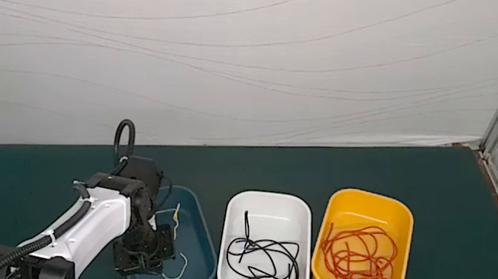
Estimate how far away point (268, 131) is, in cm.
122.4
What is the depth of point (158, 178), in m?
0.83
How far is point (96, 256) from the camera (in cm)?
64.2
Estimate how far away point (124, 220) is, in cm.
69.9
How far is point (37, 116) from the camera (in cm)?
120.1
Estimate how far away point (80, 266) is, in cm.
57.9
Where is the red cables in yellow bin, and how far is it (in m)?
(363, 256), 1.044 m
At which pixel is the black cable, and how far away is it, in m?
(271, 266), 1.029 m
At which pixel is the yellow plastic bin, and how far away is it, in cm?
(361, 256), 104.5 cm
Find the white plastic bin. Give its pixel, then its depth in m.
(266, 238), 1.064 m
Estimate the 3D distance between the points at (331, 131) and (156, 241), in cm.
57.9
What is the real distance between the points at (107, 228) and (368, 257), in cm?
57.9
